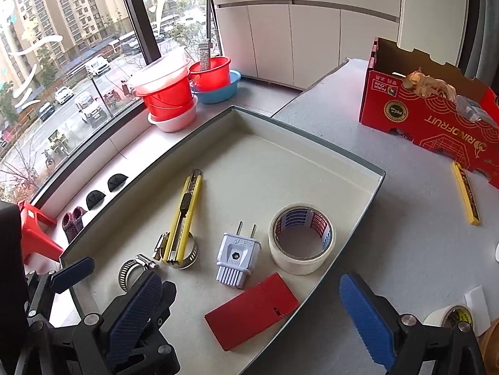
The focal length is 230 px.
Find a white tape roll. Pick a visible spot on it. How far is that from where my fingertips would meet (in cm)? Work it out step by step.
Where the fingertips would meet: at (252, 270), depth: about 12.9 cm
White tape roll: at (293, 215), depth: about 18.2 cm
Ahead = object depth - fingertip depth = 18.2 - 12.9 = 5.3 cm
Right of the fingertips: about 3.4 cm
Down from the fingertips: about -3.1 cm
Total distance = sqrt(ahead^2 + right^2 + down^2) = sqrt(5.3^2 + 3.4^2 + (-3.1)^2) = 7.0 cm
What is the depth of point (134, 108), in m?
1.169
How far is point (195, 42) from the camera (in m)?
1.267
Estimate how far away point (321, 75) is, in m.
1.041
